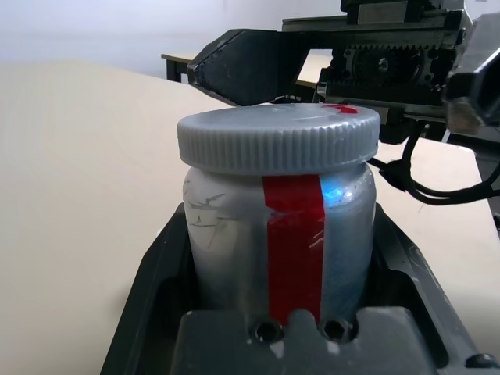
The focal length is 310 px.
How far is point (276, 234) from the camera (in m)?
0.069
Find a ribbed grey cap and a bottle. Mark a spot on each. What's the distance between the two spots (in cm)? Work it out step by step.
Ribbed grey cap: pixel (279, 140), depth ~ 6.7 cm
Bottle: pixel (281, 226), depth ~ 6.8 cm
Offset in the image plane ~ 1.9 cm
Depth offset = 6.8 - 6.7 = 0.1 cm
Total distance = sqrt(offset in the image plane**2 + depth offset**2) = sqrt(1.9**2 + 0.1**2) = 1.9 cm
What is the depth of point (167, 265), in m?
0.080
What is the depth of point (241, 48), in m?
0.152
